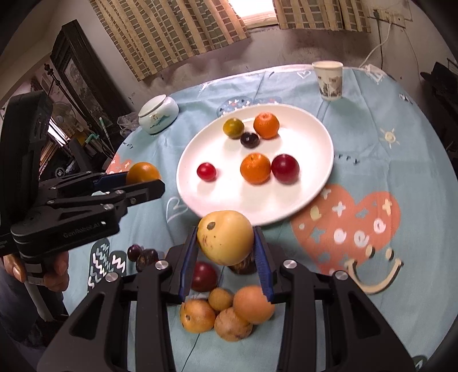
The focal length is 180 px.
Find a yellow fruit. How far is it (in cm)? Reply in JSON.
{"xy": [225, 233], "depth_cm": 9.8}
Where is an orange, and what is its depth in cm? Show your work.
Position in the image: (255, 167)
Endpoints: (255, 152), (255, 184)
Span in the image = 184 - 152 = 32 px
Physical span ≈ 4.4 cm
Depth = focal length · physical span / span in the image = 180 · 4.4 / 32 = 24.8 cm
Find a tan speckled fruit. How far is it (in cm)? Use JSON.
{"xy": [231, 327], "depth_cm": 13.4}
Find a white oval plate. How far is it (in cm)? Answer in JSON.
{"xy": [302, 137], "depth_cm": 26.6}
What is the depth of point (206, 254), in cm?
10.1
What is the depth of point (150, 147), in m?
0.466
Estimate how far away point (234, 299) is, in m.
0.156
